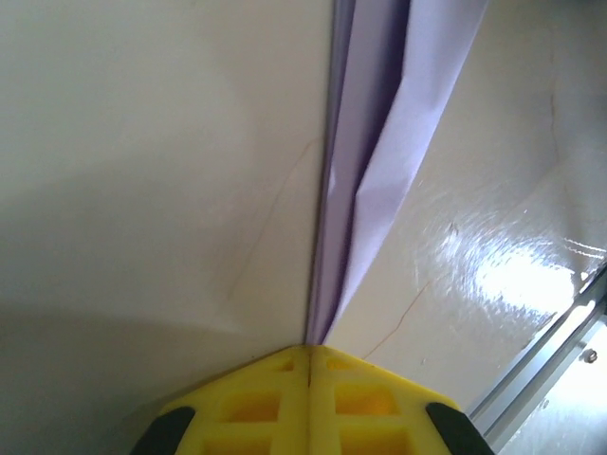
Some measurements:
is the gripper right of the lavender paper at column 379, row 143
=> No.
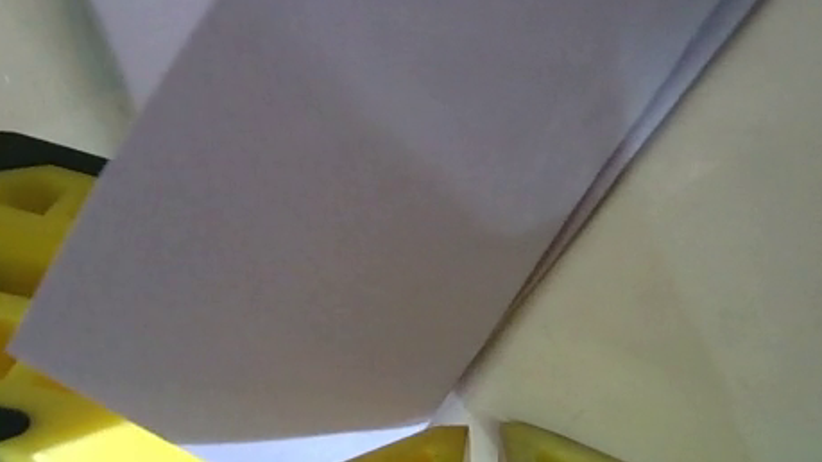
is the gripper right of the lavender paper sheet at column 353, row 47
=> Yes.
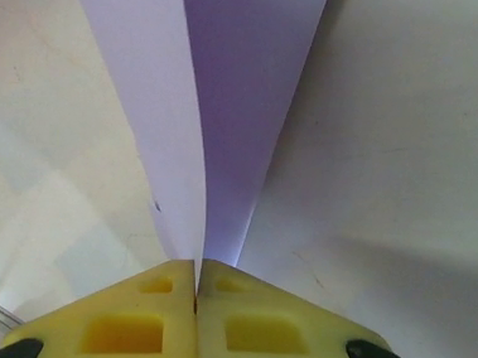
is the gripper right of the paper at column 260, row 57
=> No.
